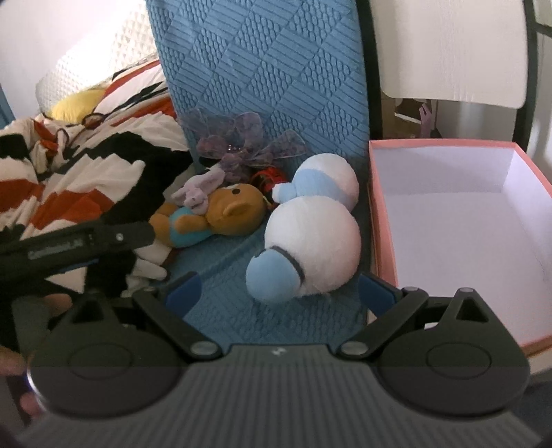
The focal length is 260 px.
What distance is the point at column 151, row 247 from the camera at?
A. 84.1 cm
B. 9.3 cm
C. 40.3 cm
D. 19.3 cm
C.
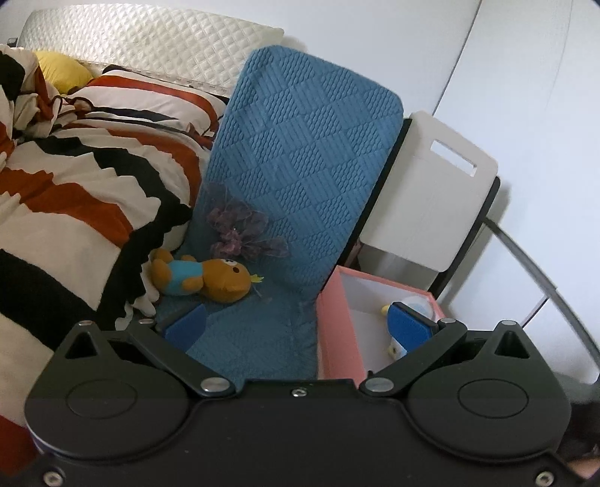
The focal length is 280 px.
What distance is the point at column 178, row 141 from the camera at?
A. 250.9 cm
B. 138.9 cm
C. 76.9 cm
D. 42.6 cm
C.
